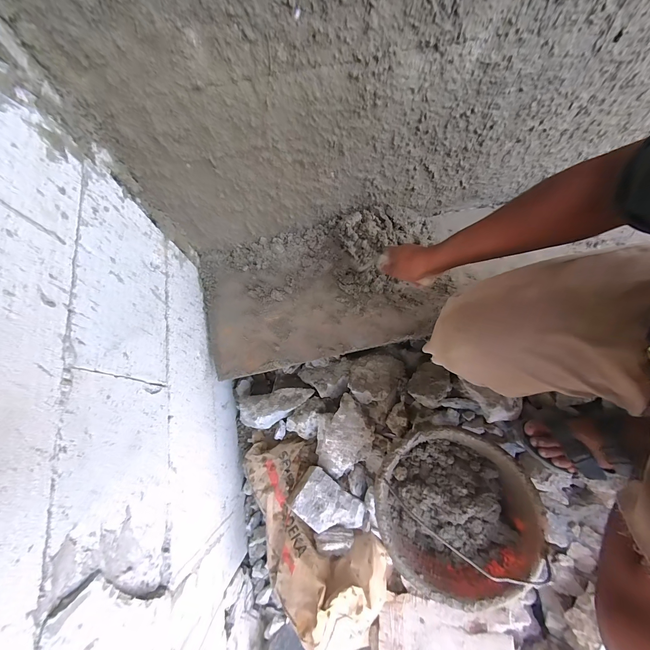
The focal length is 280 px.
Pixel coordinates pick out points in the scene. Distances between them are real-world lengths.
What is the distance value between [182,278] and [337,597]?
696 millimetres

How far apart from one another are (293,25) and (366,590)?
2.987 feet

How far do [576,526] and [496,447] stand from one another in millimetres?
263

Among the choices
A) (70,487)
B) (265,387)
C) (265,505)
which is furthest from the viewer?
(265,387)

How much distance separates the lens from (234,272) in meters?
0.738

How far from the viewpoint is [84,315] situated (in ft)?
1.110

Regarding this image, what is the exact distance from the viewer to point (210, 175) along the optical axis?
1.708 ft

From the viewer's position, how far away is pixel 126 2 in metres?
0.298

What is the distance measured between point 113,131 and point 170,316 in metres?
0.296

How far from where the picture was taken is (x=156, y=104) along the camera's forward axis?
15.54 inches

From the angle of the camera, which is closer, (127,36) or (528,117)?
(127,36)

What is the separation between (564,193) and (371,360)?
0.450 m

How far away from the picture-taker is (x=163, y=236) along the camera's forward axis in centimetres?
57.2

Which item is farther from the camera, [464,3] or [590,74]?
[590,74]

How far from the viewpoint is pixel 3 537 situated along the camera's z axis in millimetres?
222

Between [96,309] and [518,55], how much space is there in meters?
0.705

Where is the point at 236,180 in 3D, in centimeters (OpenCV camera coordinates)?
(-16.7, -27.5, 54.0)

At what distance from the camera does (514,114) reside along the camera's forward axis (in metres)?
0.528

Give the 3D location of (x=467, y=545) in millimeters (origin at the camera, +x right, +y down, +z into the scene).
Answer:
(231, 358, 461)

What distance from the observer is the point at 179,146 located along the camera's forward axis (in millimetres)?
457

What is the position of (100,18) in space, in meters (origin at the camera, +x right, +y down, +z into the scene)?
(-0.242, -0.330, 0.306)

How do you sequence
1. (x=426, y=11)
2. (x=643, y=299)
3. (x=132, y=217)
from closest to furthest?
(x=643, y=299) → (x=426, y=11) → (x=132, y=217)

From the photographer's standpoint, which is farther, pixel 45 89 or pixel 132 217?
pixel 132 217
